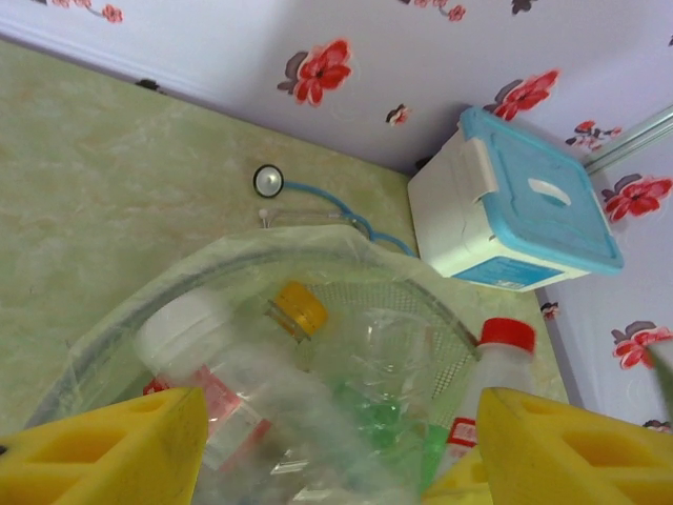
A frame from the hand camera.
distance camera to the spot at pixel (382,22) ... 517 millimetres
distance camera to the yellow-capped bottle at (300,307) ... 226 millimetres
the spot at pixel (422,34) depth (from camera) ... 540 millimetres
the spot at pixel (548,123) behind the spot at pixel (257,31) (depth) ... 222 millimetres
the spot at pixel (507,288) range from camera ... 773 millimetres
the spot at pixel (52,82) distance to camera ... 476 millimetres
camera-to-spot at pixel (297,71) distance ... 567 millimetres
